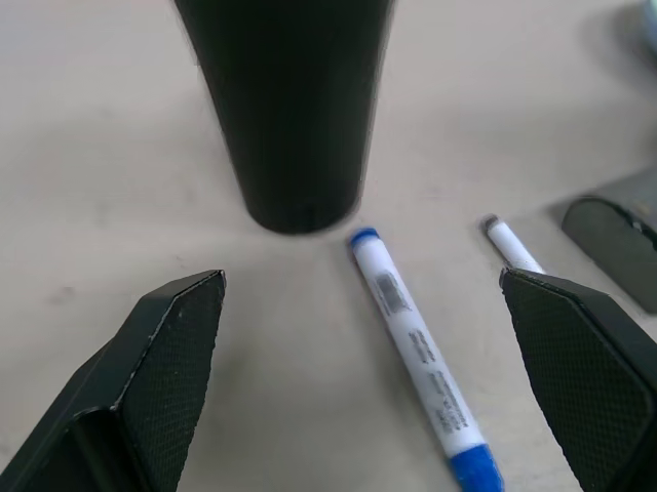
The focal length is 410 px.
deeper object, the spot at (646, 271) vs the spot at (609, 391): the spot at (646, 271)
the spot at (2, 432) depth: 138 mm
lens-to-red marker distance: no red marker in view
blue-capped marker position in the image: (417, 349)
